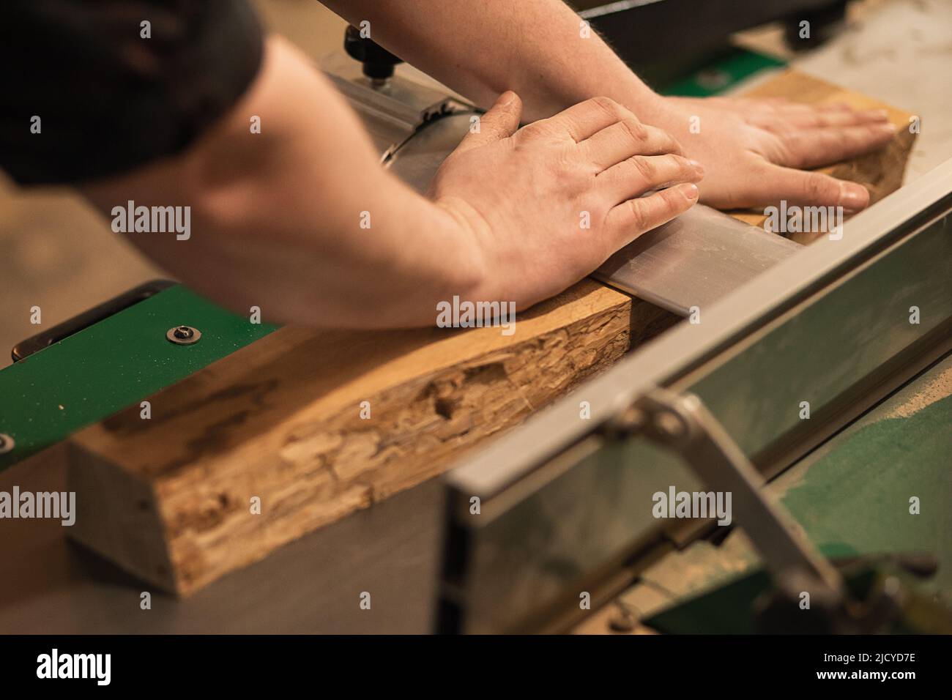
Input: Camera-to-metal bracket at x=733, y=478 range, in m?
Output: approx. 0.903 metres
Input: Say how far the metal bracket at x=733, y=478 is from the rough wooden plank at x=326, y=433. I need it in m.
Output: approx. 0.271 metres
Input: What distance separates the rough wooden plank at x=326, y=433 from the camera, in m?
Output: approx. 1.021 metres
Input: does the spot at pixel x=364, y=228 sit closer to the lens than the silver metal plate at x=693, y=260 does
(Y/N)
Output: Y
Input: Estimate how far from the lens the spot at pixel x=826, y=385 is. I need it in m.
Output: approx. 1.094 metres
